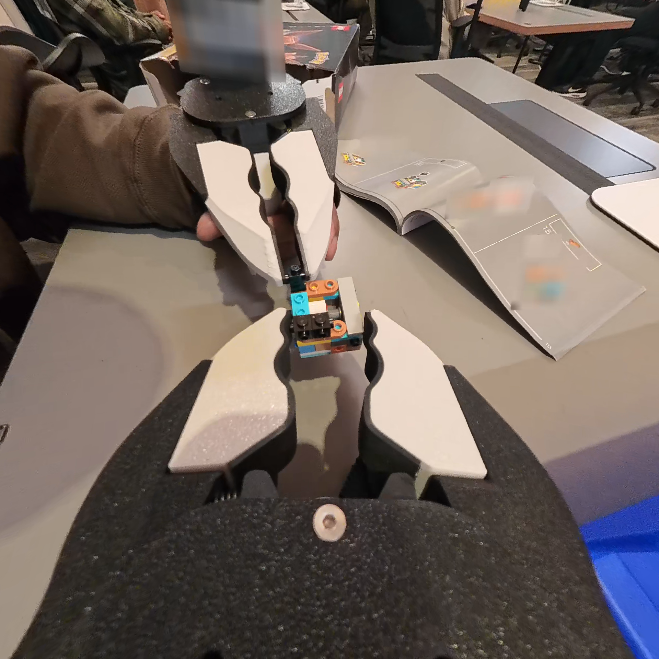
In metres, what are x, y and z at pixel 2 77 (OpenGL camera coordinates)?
(-0.275, 0.212, -0.232)

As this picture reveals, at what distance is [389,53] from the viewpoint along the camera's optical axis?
175.3cm

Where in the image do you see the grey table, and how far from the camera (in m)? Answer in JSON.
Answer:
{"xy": [142, 303], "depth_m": 0.231}

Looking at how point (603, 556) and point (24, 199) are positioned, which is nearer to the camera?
point (603, 556)

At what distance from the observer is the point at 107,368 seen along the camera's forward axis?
0.196m

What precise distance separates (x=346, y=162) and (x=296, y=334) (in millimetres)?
310

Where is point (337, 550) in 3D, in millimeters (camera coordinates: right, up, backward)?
(1, -37, -47)

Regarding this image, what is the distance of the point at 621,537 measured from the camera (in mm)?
86

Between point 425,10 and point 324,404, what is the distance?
228.4cm

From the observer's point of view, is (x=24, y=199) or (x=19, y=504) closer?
(x=19, y=504)

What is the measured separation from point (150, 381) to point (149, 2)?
299.2cm

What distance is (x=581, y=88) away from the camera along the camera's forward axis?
9.041ft

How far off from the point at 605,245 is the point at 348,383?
293 millimetres

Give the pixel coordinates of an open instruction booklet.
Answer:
(499, 228)

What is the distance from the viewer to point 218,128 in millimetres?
157

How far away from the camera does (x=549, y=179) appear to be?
0.338m

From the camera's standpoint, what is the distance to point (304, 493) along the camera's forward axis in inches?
6.02

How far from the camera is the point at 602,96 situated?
2.826 m

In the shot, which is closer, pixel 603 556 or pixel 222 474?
pixel 222 474
